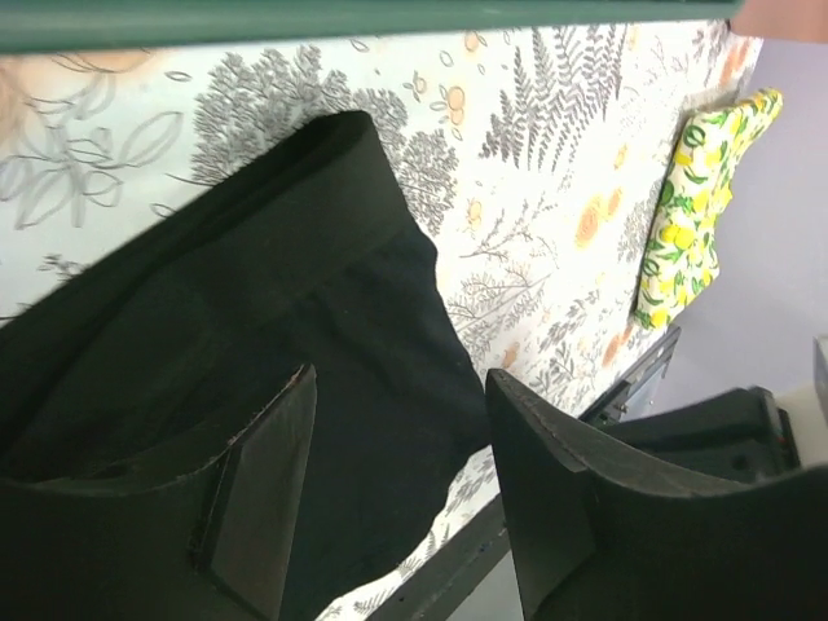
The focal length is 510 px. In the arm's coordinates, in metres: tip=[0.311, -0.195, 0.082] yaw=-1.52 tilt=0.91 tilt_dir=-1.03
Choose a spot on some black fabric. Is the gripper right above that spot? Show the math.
Black fabric: pixel (300, 261)
Going straight down, the gripper lands at: (294, 321)
Offset right in the picture ≈ 0.003 m
Offset up in the picture ≈ 0.023 m
Picture right, in the arm's axes = (cos(yaw), sin(yaw)) = (cos(-1.52), sin(-1.52)) = (0.051, -0.999)
Picture up, in the arm's axes = (-sin(yaw), cos(yaw)) = (0.999, 0.051)
Move = offset right · picture right + offset up · picture up = 0.003 · (0.051, -0.999) + 0.023 · (0.999, 0.051) = (0.023, -0.002) m
Target = tip + move = (0.311, -0.195) + (0.023, -0.002) = (0.334, -0.197) m
Distance to move = √(0.023² + (-0.002)²) = 0.023 m
Lined up (within 0.02 m)? 0.023 ≥ 0.02, so no
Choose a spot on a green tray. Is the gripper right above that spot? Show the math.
Green tray: pixel (32, 25)
Going straight down, the gripper lands at: (294, 321)
Offset right in the picture ≈ -0.050 m
Offset up in the picture ≈ 0.091 m
Picture right, in the arm's axes = (cos(yaw), sin(yaw)) = (cos(-1.52), sin(-1.52)) = (0.051, -0.999)
Picture up, in the arm's axes = (-sin(yaw), cos(yaw)) = (0.999, 0.051)
Move = offset right · picture right + offset up · picture up = -0.050 · (0.051, -0.999) + 0.091 · (0.999, 0.051) = (0.088, 0.055) m
Target = tip + move = (0.311, -0.195) + (0.088, 0.055) = (0.399, -0.140) m
Distance to move = √(0.088² + 0.055²) = 0.104 m
Lined up (within 0.02 m)? 0.104 ≥ 0.02, so no
